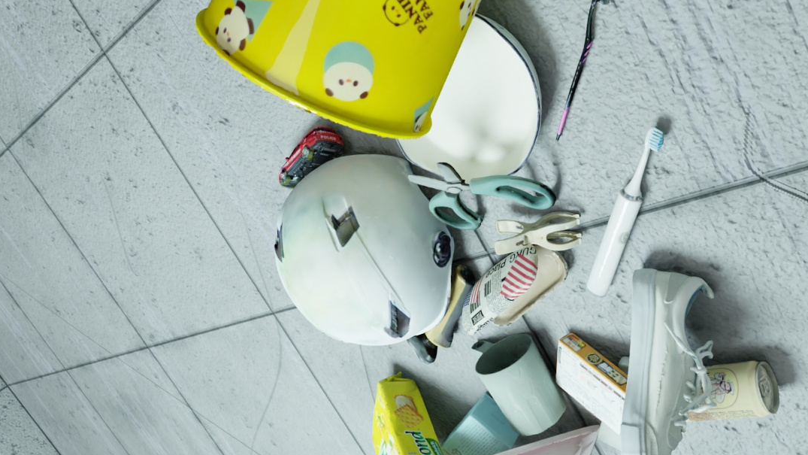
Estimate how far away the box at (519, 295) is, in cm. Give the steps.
Edges: (464, 331), (555, 251)
Actual size: about 14.7 cm
Size in the image = sqrt((555 - 464)^2 + (331 - 251)^2) = 121 px
Focal length: about 690 px
Depth = focal length * actual size / size in the image = 690 * 14.7 / 121 = 83.8 cm
